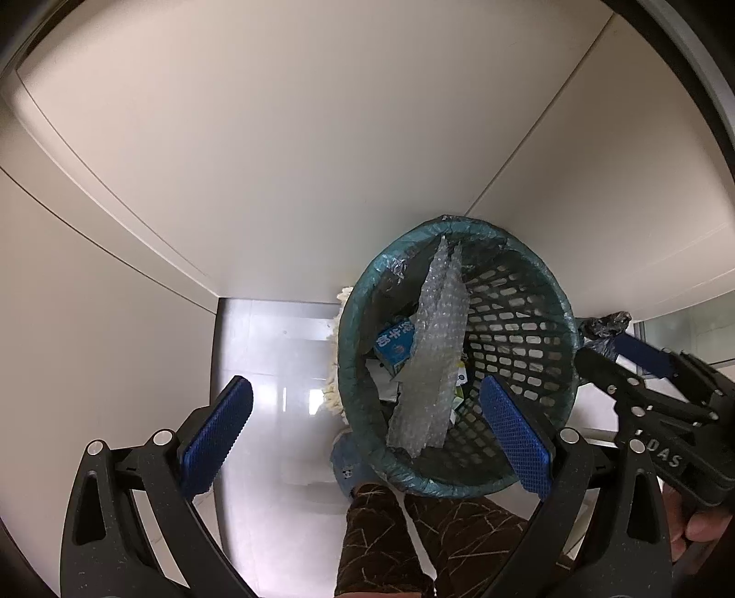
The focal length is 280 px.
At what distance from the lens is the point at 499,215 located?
261 millimetres

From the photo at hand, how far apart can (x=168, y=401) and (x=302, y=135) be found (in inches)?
19.36

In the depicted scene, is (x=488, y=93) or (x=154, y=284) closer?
(x=488, y=93)

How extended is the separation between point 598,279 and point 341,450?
2.314 ft

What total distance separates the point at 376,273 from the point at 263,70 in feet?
0.596

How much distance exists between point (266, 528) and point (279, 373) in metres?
0.489

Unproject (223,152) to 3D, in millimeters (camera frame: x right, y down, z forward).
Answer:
(-109, -116, 177)

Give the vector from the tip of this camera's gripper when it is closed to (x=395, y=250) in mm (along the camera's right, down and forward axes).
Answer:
(28, -82, 122)

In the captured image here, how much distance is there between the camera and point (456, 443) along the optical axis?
33.7 centimetres

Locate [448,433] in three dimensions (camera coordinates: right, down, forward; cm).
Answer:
(12.5, 19.6, 38.0)

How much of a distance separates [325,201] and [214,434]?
0.230 meters

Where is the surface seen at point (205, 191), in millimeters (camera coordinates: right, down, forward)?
(-151, -105, 223)

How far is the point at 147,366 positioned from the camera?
1.127ft

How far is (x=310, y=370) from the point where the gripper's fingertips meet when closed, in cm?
61.7

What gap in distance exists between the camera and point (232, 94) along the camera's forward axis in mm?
125

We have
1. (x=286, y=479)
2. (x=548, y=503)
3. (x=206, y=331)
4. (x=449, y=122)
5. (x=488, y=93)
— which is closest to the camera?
(x=548, y=503)

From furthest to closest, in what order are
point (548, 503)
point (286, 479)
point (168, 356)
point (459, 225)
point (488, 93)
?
1. point (286, 479)
2. point (168, 356)
3. point (459, 225)
4. point (488, 93)
5. point (548, 503)

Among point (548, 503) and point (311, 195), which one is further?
point (311, 195)

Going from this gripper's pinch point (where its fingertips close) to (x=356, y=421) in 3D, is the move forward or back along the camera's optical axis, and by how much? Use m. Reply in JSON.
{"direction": "forward", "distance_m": 0.082}

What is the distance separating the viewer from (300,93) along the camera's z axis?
13.3cm

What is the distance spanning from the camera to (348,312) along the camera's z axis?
0.236m

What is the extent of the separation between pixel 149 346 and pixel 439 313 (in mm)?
427

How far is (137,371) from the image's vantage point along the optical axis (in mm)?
313

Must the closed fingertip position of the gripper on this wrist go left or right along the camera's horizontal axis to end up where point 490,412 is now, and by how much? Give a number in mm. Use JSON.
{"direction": "right", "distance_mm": 49}

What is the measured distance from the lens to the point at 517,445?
2.85 inches

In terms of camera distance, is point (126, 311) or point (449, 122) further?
point (126, 311)

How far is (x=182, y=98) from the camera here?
0.115m
